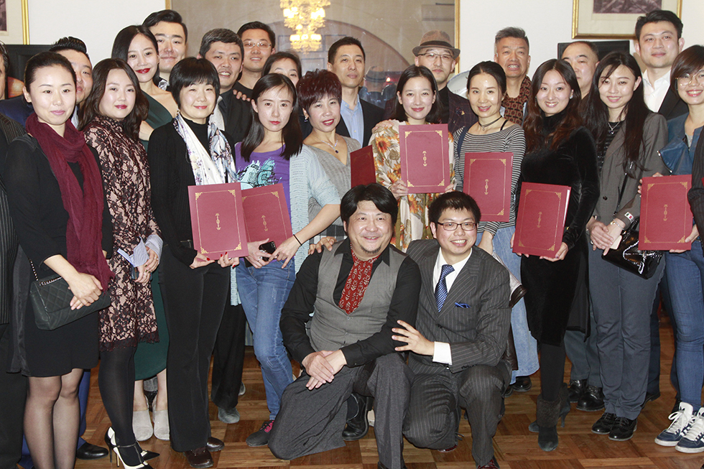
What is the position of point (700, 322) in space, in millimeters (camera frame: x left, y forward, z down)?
(-1671, 2836, 424)

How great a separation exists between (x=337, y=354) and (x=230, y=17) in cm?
390

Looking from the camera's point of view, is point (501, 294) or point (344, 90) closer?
point (501, 294)

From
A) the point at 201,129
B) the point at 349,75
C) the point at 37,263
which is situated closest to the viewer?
the point at 37,263

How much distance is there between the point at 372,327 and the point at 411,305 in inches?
8.3

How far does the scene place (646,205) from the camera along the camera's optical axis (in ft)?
8.89

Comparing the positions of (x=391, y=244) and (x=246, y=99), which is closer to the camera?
(x=391, y=244)

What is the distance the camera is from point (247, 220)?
2764mm

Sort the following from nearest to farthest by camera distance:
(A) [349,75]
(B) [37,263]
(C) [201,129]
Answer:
(B) [37,263] → (C) [201,129] → (A) [349,75]

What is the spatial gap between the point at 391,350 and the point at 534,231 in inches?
35.1

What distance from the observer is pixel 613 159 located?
113 inches

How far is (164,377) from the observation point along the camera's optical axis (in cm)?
299

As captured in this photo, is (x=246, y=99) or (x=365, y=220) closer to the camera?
(x=365, y=220)

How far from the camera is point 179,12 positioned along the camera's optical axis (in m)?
5.30

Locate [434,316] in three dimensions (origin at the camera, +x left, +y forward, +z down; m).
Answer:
(-0.39, 2.75, 0.38)

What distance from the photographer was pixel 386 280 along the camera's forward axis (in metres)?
2.71

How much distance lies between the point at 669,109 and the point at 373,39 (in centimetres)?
300

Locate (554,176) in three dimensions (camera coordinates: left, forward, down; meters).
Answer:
(-0.97, 2.84, -0.28)

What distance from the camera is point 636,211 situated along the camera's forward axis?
110 inches

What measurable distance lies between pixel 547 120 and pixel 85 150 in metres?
2.13

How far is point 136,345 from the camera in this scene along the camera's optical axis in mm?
2479

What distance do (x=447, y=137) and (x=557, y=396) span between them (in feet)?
4.48

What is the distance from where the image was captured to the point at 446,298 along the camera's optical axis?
2.71m
